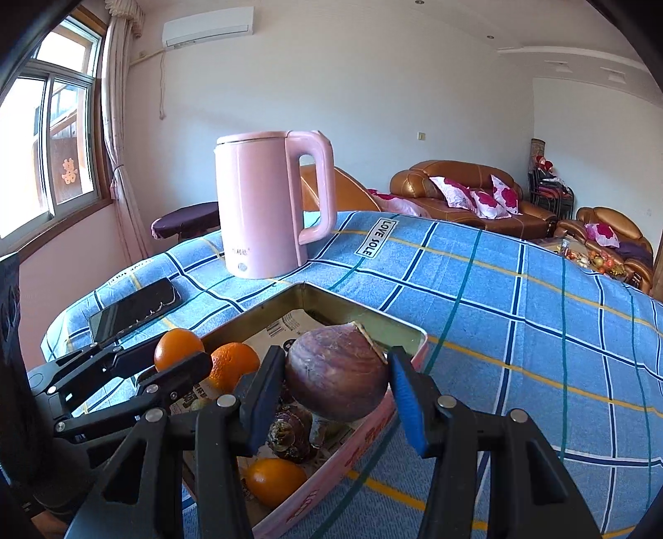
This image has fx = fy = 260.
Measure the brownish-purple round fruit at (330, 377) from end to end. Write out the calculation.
True size ≈ 4.2 cm
Opposite edges: (296, 400), (376, 347)
Size in pixels = √((376 - 296)² + (400 - 347)²) = 96 px
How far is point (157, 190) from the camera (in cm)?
169.6
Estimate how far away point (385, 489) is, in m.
0.124
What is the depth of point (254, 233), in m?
0.343
